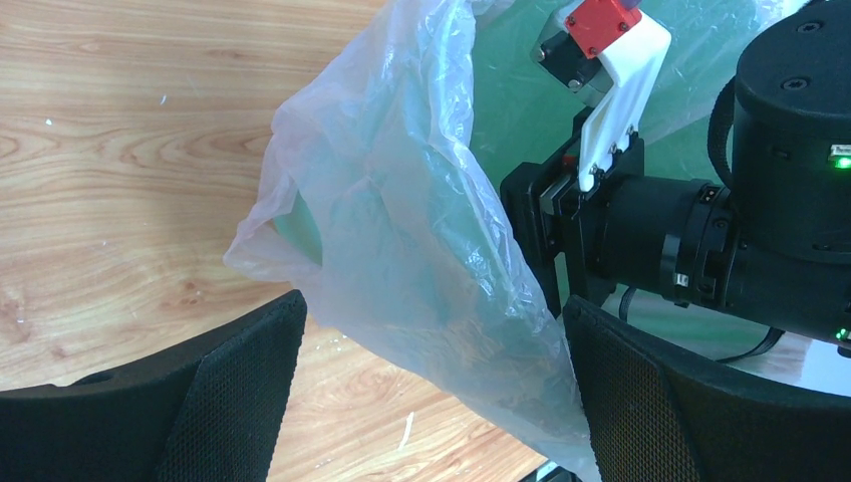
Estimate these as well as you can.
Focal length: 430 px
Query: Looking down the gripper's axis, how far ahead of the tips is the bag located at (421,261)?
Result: 0.6 centimetres
